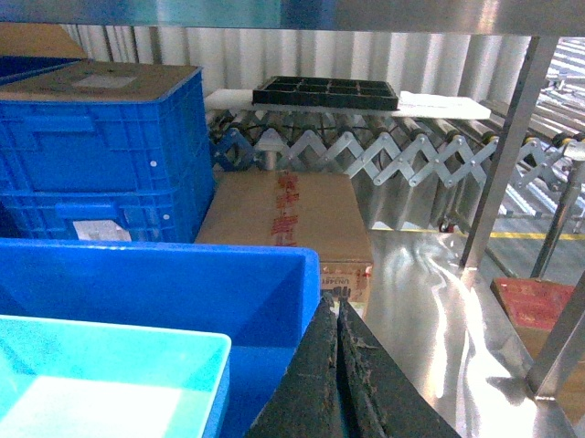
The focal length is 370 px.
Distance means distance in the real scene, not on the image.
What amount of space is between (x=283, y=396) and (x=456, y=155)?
1.202 meters

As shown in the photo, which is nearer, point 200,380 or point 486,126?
point 200,380

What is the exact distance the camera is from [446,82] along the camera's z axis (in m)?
1.546

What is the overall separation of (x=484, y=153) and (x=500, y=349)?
58.8cm

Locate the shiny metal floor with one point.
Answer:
[430, 301]

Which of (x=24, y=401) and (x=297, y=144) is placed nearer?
(x=24, y=401)

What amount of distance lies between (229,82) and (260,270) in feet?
4.519

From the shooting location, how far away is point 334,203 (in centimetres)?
94.5

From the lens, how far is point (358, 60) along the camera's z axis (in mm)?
1543

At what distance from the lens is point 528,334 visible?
34.56 inches

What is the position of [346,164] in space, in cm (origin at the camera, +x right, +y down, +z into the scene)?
(14.9, -19.3, 113.4)

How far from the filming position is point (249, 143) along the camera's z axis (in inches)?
43.25

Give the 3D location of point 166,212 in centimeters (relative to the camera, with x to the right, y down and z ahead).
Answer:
(-24.7, -2.7, 68.3)

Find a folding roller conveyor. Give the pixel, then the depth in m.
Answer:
(394, 155), 1.096 m

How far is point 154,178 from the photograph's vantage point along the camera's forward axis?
2.131 feet

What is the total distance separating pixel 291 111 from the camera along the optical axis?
1178mm

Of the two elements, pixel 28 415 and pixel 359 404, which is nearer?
pixel 359 404

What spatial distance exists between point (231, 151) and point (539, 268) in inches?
42.83

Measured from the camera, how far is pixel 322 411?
6.4cm
